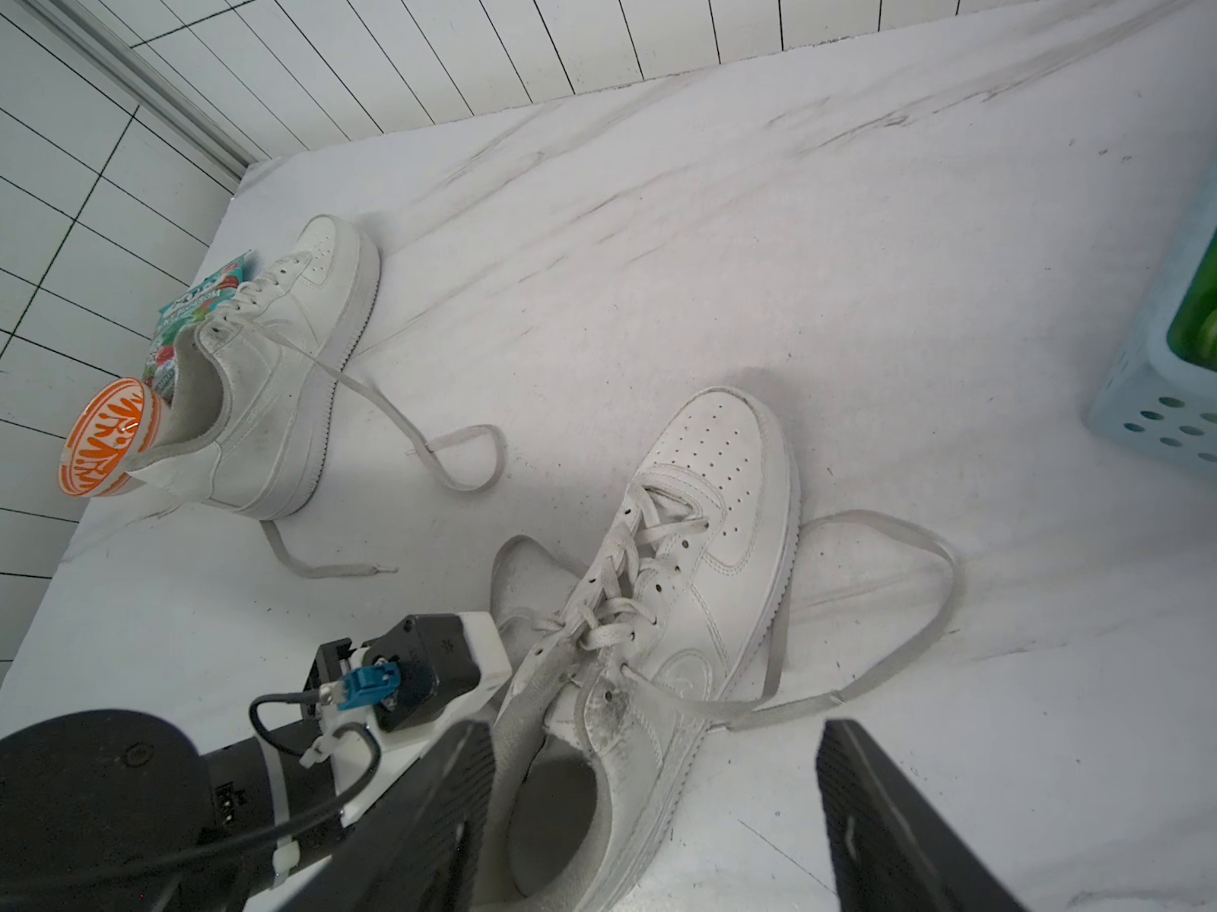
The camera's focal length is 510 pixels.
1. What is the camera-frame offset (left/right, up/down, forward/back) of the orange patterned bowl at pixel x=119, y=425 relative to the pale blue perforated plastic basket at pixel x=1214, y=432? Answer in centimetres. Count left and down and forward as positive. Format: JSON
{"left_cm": 77.8, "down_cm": -1.9, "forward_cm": 28.4}
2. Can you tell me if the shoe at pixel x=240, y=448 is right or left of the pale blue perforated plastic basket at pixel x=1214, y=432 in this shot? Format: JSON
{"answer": "left"}
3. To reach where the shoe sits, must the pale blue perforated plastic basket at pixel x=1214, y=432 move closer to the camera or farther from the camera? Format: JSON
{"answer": "farther"}
